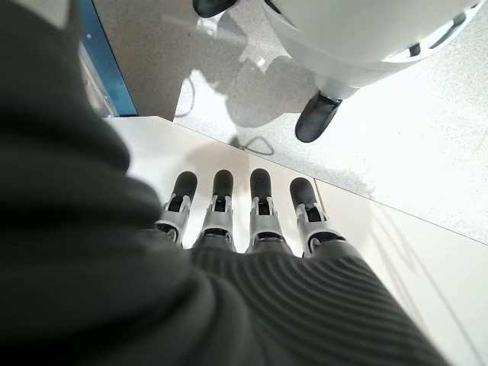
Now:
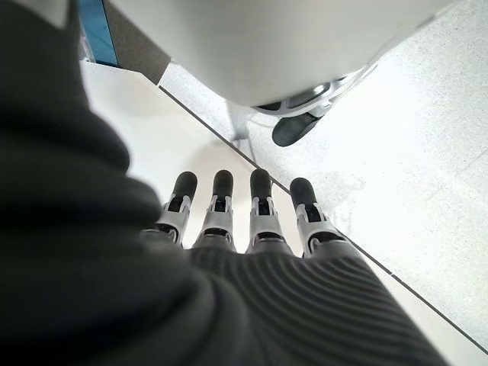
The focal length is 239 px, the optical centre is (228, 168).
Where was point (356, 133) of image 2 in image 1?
[383, 106]
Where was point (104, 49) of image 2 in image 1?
[124, 103]
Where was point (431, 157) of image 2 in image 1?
[469, 106]
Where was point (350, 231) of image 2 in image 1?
[410, 206]
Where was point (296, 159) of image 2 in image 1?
[329, 150]
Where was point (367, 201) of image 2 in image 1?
[418, 170]
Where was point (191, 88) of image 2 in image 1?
[204, 116]
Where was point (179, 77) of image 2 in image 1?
[191, 109]
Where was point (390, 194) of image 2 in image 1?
[439, 155]
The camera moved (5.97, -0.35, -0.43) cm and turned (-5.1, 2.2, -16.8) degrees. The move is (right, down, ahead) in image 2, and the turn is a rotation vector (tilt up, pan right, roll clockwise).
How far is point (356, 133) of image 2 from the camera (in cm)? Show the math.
In image 1: (383, 106)
Lens distortion: too large to triangulate
Depth ≈ 51.5 cm
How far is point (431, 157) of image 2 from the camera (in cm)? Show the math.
In image 1: (469, 106)
Lens distortion: too large to triangulate
Depth ≈ 48.5 cm
